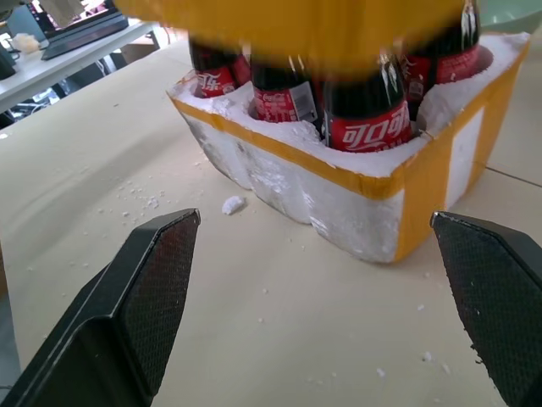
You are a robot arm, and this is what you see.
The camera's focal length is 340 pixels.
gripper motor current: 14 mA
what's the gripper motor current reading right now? the gripper motor current is 14 mA.
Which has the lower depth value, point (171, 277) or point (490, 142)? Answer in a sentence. It's point (171, 277).
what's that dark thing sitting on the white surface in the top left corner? it looks like a laptop.
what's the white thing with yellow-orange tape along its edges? it's a styrofoam box.
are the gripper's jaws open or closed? open
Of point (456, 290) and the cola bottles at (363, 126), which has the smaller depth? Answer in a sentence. The closer one is point (456, 290).
